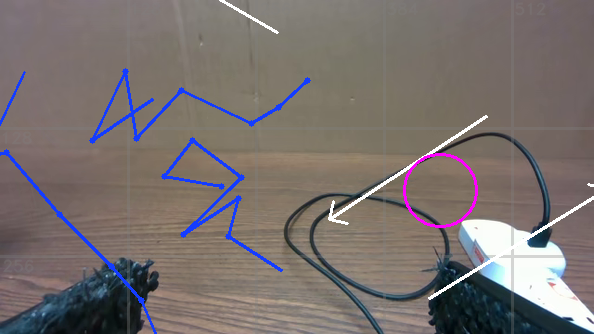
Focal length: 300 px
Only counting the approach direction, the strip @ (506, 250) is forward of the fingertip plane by 15 cm.
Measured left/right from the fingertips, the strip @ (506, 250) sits 20 cm right.
